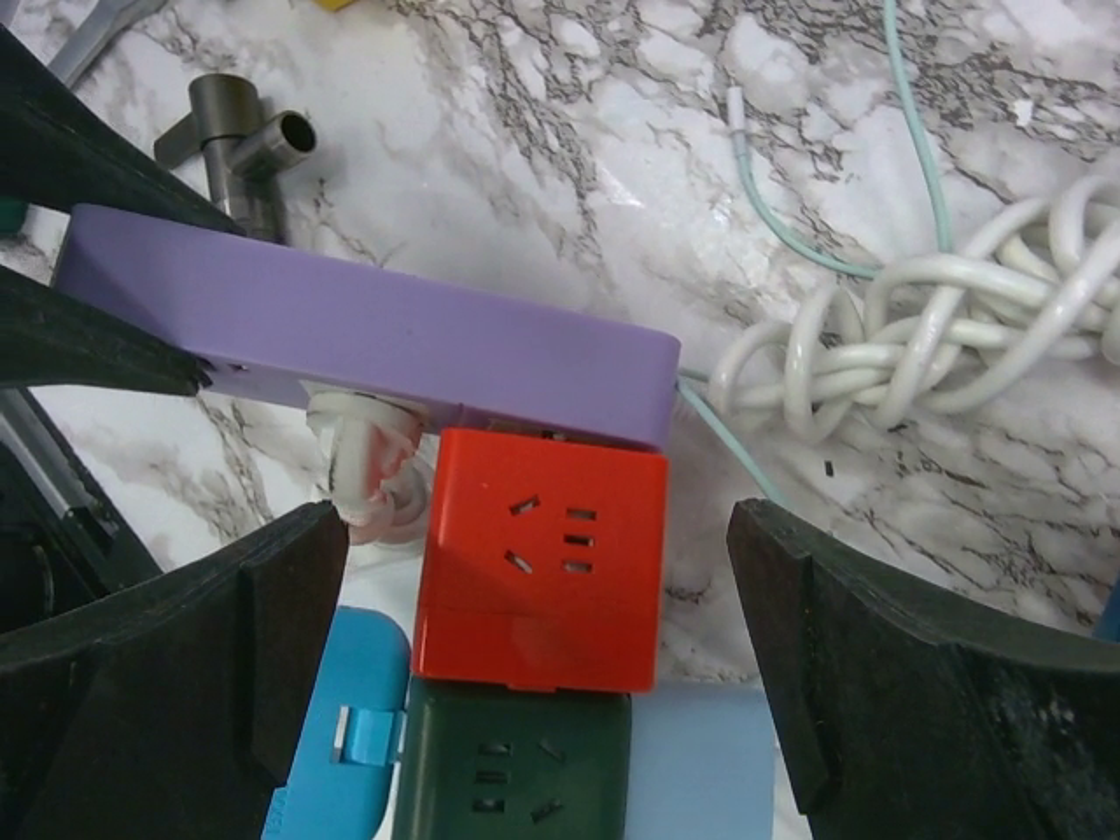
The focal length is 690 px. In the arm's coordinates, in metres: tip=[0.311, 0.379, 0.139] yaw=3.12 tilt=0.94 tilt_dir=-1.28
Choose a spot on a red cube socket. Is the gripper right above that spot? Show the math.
Red cube socket: at (546, 534)
Where the gripper would land: (566, 505)
Gap right in the picture ~ -0.004 m
Gap up in the picture ~ -0.007 m
Picture right, in the arm's axes = (cos(yaw), sin(yaw)) = (cos(3.12), sin(3.12)) = (-1.000, 0.022)
Picture up, in the arm's axes = (-sin(yaw), cos(yaw)) = (-0.022, -1.000)
Move = gap right * picture right + gap up * picture up = -0.004 * (-1.000, 0.022) + (-0.007) * (-0.022, -1.000) = (0.004, 0.007) m
New position = tip + move = (0.311, 0.379) + (0.004, 0.007) = (0.315, 0.386) m
Distance to move = sqrt(0.004**2 + 0.007**2) = 0.008 m
Lined up (within 0.02 m)? 0.008 < 0.02, so yes
